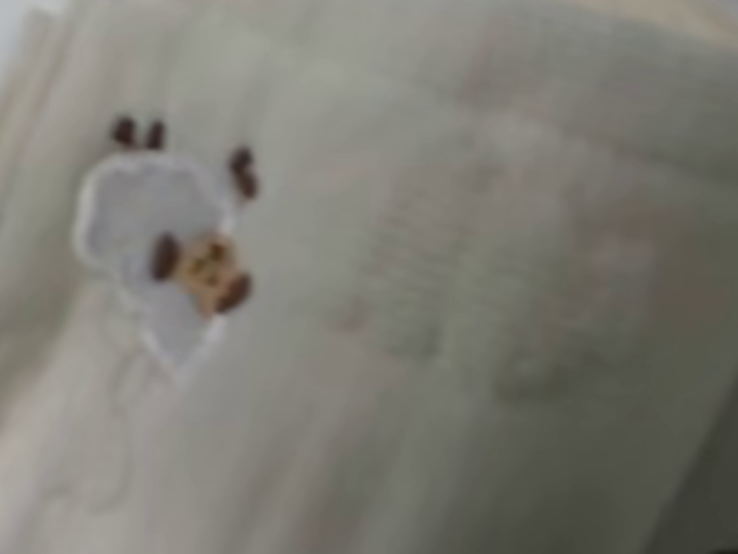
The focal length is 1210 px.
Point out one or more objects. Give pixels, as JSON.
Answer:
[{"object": "cloth", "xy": [439, 397]}]

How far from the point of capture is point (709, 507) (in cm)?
14.4

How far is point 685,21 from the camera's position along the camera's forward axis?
14.6cm

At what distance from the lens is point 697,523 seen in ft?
0.476

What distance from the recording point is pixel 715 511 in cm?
14.4
